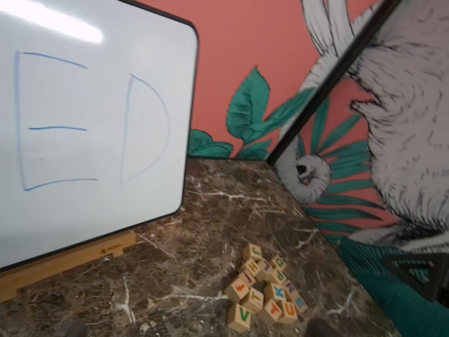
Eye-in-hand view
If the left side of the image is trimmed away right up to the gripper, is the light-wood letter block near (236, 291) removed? no
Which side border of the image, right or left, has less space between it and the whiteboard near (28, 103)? left
